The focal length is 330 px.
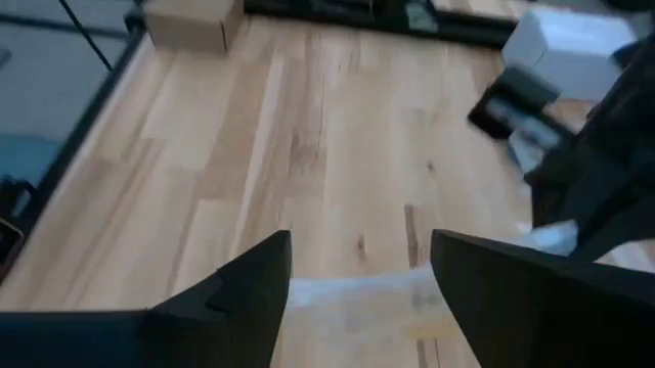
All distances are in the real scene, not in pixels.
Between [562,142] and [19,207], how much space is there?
0.455m

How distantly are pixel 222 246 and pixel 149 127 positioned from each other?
0.180 meters

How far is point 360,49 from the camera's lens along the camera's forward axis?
0.519 meters

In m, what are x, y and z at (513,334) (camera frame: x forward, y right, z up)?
(0.075, 0.042, -0.034)

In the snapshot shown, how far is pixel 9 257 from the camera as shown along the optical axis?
284 millimetres

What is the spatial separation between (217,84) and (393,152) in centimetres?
24.9

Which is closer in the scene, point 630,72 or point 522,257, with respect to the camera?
point 522,257

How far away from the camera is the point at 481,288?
0.283 feet

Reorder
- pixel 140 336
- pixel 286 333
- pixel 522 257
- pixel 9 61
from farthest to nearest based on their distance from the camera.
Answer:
pixel 9 61 → pixel 286 333 → pixel 522 257 → pixel 140 336

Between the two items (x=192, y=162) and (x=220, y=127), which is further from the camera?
(x=220, y=127)

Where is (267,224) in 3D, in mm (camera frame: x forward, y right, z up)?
(339, -64, -39)

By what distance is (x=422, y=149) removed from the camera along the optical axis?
42.1 centimetres

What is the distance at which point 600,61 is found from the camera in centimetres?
46.0

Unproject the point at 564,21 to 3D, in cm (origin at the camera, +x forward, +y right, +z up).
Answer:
(48.7, 35.0, 24.5)

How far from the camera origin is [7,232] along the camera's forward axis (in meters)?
0.284

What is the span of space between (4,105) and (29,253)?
4.860 feet

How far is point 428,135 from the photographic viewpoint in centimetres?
43.6

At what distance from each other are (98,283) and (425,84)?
18.41 inches

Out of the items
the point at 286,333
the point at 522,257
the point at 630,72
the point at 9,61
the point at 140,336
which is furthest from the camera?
the point at 9,61

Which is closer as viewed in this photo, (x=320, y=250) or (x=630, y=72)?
(x=630, y=72)

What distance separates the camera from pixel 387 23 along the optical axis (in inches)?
21.16

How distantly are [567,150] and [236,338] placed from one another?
20.2 cm

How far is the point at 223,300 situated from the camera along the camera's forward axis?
0.063 m
